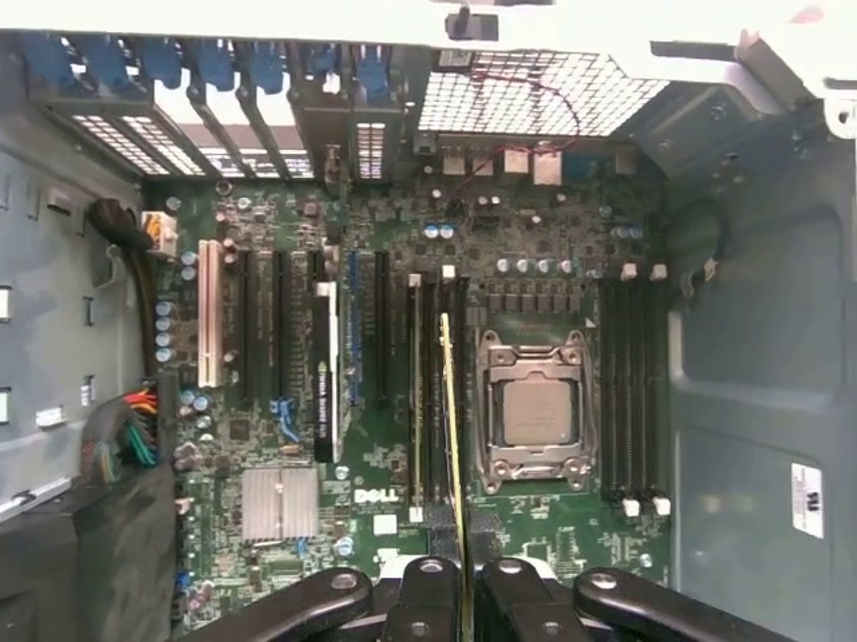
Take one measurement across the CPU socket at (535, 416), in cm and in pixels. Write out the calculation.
Physical size ≈ 8.3 cm
Opposite edges: (535, 347), (535, 479)
Size in pixels = 479 - 347 = 132 px
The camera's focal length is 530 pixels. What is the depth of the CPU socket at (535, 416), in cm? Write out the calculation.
Depth = focal length × physical size / size in pixels = 530 × 8.3 / 132 = 33.3 cm
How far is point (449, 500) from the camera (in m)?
0.33
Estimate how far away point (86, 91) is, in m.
0.21
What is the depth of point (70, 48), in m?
0.20
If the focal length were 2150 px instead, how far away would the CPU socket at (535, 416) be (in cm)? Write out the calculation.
Depth = focal length × physical size / size in pixels = 2150 × 8.3 / 132 = 135.2 cm
